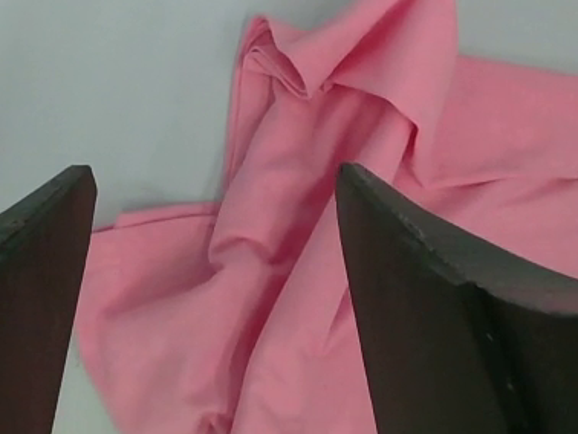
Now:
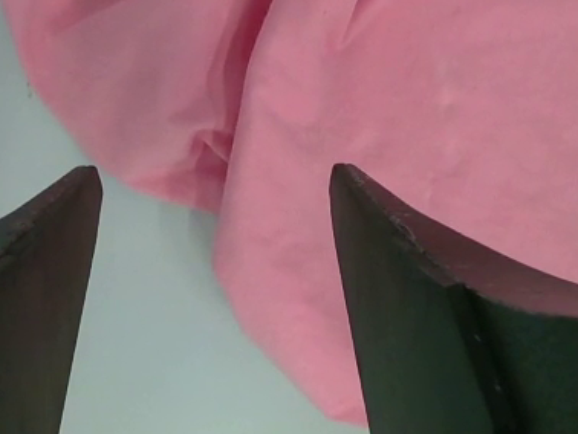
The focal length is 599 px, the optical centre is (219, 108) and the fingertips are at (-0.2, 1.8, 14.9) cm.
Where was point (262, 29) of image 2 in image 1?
[261, 335]
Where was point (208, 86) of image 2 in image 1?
[217, 376]
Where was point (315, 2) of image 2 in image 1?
[303, 315]
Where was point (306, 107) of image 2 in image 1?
[291, 402]
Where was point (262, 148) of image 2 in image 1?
[254, 433]
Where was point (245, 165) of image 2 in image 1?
out of view
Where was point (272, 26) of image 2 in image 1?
[269, 333]
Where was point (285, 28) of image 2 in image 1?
[278, 335]
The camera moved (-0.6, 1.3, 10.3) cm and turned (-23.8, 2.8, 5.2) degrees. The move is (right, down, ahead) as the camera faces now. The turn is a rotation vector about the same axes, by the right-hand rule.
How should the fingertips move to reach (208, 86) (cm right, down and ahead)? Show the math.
Match in image 1: (217, 376)
Lens distortion: small, but the shift is too small to rely on once the turn is undone
Estimated depth ~ 25.7 cm
Right of the camera = (x - centre x) * depth / focal length = (208 - 219) * 25.7 / 599 = -0.5 cm
Down from the camera = (y - centre y) * depth / focal length = (86 - 108) * 25.7 / 599 = -0.9 cm
Offset = (right, down, depth) - fingertips = (-0.5, -0.9, 25.7) - (-0.2, 1.8, 14.9) = (-0.3, -2.7, 10.8) cm
Is that point where the fingertips would close? no
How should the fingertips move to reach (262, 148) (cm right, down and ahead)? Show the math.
Match in image 1: (254, 433)
Lens distortion: too large to triangulate
Estimated depth ~ 25.9 cm
Right of the camera = (x - centre x) * depth / focal length = (262 - 219) * 25.9 / 599 = 1.9 cm
Down from the camera = (y - centre y) * depth / focal length = (148 - 108) * 25.9 / 599 = 1.7 cm
Offset = (right, down, depth) - fingertips = (1.9, 1.7, 25.9) - (-0.2, 1.8, 14.9) = (2.1, -0.1, 11.0) cm
Is that point where the fingertips would close? no
